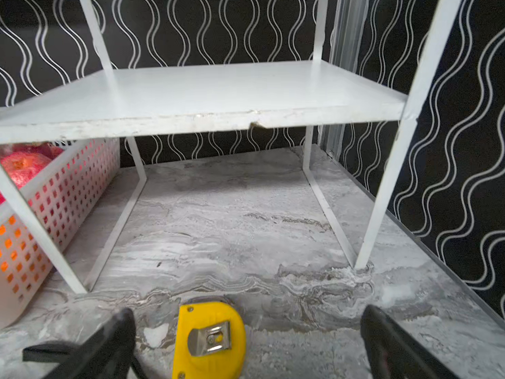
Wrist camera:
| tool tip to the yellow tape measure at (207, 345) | 9.9 cm |
